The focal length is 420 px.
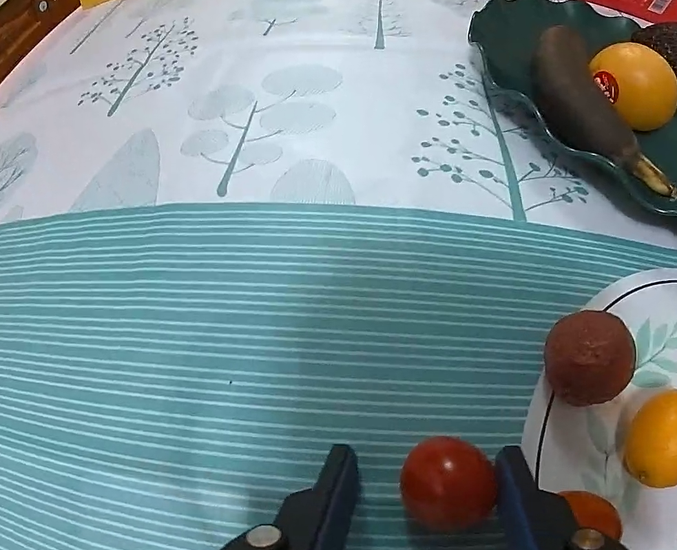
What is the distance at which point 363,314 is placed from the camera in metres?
0.146

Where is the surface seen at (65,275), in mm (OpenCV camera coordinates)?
(-125, -6, 165)

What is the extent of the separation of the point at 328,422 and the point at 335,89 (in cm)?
16.9

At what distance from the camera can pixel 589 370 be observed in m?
0.107

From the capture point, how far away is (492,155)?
0.186 metres

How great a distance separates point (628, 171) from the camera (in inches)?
5.94

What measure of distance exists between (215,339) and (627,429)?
0.152 m

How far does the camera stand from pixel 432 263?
0.510 feet

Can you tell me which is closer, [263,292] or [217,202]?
[263,292]

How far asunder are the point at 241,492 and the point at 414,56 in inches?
9.51

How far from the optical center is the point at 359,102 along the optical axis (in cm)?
20.7

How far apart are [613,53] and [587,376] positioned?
0.181 metres

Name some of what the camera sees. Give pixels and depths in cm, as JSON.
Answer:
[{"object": "red cherry tomato", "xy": [448, 482], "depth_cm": 9.6}]

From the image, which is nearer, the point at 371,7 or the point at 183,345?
the point at 183,345

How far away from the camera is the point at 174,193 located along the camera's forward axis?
182 millimetres

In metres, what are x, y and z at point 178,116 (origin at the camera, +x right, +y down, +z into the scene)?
(-0.090, -0.089, 0.211)

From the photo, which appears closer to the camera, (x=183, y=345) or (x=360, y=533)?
(x=360, y=533)

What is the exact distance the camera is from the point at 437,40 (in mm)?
244
